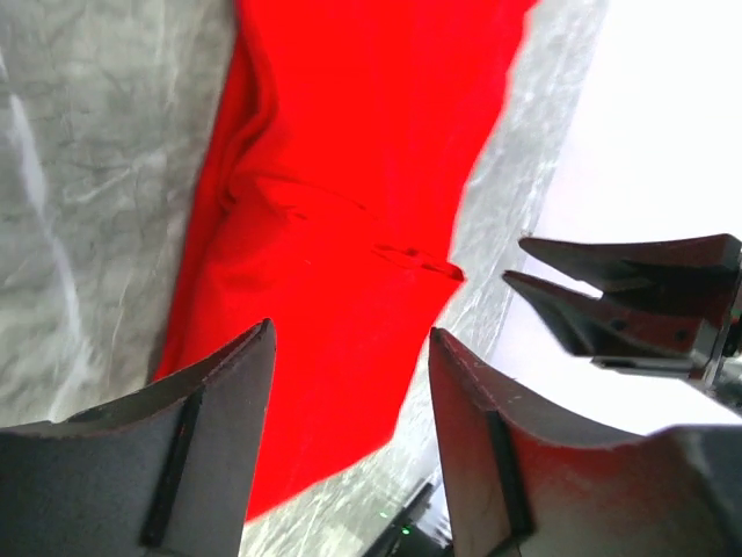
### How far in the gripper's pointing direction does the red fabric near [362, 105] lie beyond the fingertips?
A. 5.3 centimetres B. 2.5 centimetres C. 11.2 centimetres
C.

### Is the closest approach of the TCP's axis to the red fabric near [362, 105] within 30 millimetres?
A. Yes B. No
A.

